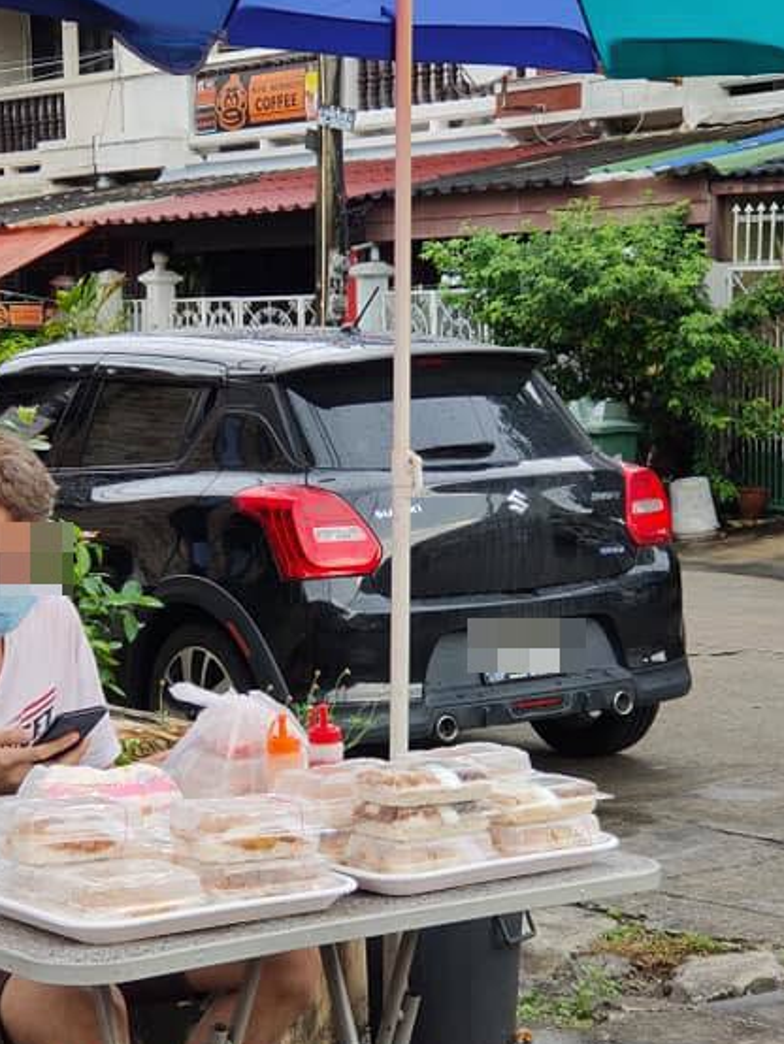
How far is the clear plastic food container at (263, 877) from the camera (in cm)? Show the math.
Endpoints: (202, 885), (328, 867)
Actual size ≈ 19.0 cm
Size in pixels = sqrt((328 - 202)^2 + (885 - 867)^2) = 127 px
Focal length ≈ 2340 px
Depth = focal length * actual size / size in pixels = 2340 * 19.0 / 127 = 350.1 cm
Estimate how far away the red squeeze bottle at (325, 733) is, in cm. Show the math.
Endpoints: (322, 701), (327, 766)
Actual size ≈ 11.5 cm
Size in pixels = sqrt((327 - 322)^2 + (766 - 701)^2) = 65 px
Depth = focal length * actual size / size in pixels = 2340 * 11.5 / 65 = 414.0 cm
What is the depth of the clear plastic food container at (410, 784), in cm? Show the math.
Endpoints: (360, 798), (474, 791)
Actual size ≈ 18.0 cm
Size in pixels = sqrt((474 - 360)^2 + (798 - 791)^2) = 114 px
Depth = focal length * actual size / size in pixels = 2340 * 18.0 / 114 = 369.5 cm
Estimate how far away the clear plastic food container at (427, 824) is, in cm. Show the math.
Endpoints: (356, 830), (485, 820)
Actual size ≈ 20.2 cm
Size in pixels = sqrt((485 - 356)^2 + (830 - 820)^2) = 129 px
Depth = focal length * actual size / size in pixels = 2340 * 20.2 / 129 = 366.4 cm
